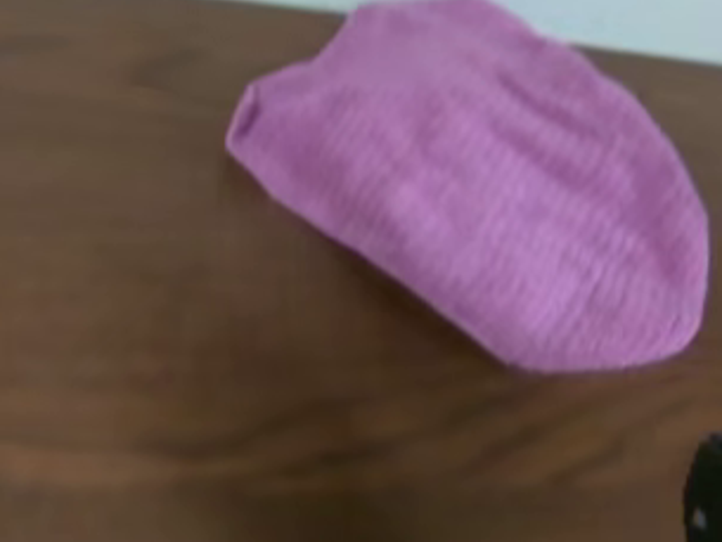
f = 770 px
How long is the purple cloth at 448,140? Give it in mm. Roughly 274 mm at its longest.
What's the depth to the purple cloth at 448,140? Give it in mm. About 424 mm from the camera.
